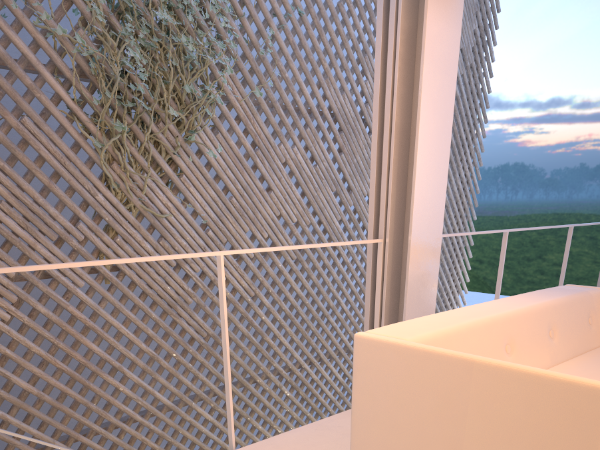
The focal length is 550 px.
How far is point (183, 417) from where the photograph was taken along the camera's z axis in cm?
293

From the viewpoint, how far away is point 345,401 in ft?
13.5

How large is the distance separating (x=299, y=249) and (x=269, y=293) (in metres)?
0.42

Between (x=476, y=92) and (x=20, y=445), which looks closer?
(x=20, y=445)

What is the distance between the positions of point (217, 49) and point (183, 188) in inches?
26.4

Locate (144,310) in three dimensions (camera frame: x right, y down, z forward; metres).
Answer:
(-0.78, 0.40, 2.78)

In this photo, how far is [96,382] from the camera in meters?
4.02

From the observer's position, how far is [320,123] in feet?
12.4

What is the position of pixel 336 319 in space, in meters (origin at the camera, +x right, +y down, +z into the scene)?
(0.27, 0.65, 4.09)

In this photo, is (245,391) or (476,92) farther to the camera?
(476,92)

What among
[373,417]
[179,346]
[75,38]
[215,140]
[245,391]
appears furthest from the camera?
[179,346]

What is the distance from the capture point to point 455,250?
5333mm

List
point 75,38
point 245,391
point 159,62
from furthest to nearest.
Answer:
1. point 245,391
2. point 159,62
3. point 75,38

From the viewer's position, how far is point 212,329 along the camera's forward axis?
10.2 ft

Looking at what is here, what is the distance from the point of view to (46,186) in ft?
8.13

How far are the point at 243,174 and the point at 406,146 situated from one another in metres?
1.70

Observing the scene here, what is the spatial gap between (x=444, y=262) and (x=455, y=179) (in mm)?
694

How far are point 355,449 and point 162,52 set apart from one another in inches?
91.4

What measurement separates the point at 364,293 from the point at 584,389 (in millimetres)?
3481

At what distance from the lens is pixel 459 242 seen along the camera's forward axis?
5364 mm

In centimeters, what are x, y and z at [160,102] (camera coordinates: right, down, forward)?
(-65, -52, 295)

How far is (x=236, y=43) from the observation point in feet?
11.0
